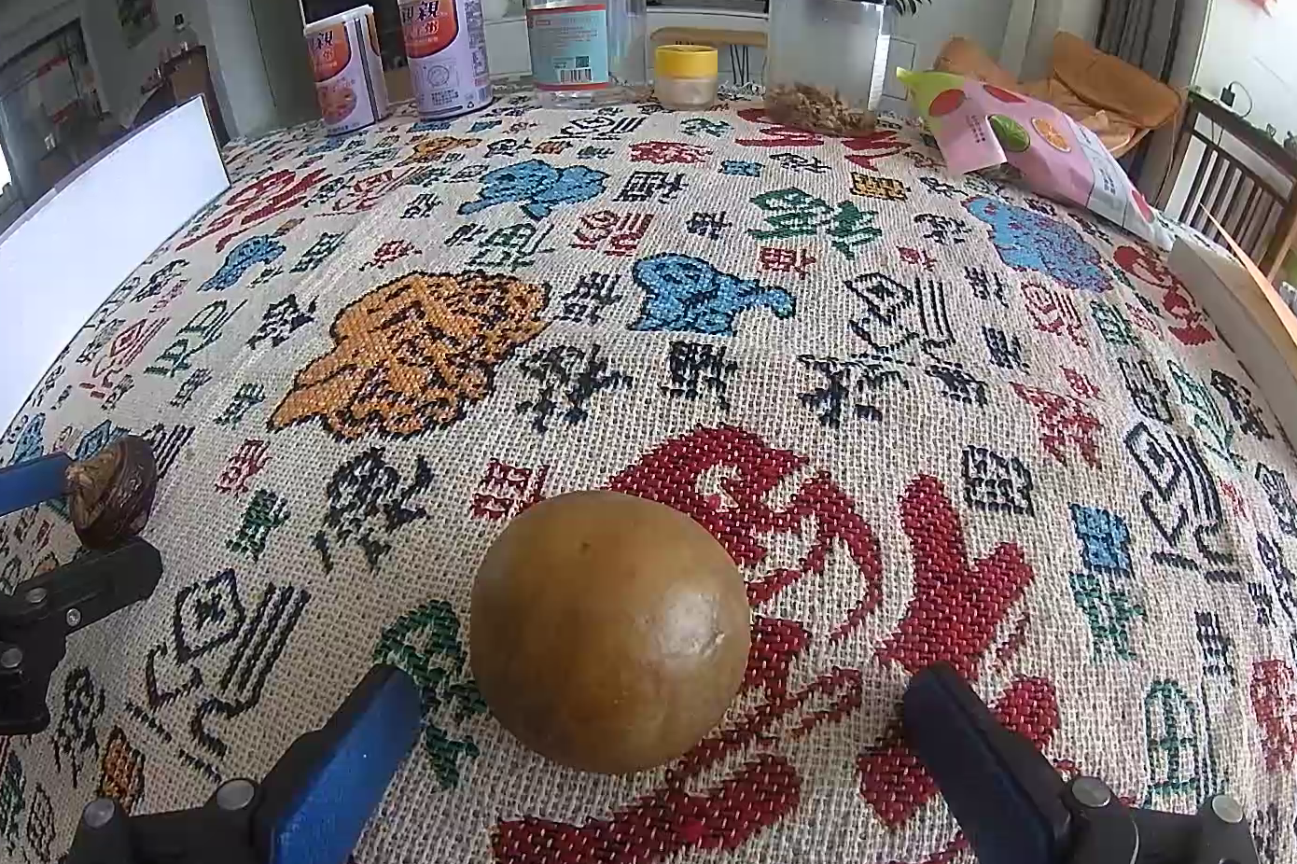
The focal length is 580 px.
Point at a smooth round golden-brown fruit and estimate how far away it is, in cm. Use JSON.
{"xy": [609, 641], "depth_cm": 7.8}
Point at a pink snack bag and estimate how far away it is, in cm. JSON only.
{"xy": [1037, 141], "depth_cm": 24.7}
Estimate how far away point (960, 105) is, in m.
0.26
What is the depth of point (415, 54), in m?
0.31
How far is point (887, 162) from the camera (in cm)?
28.6
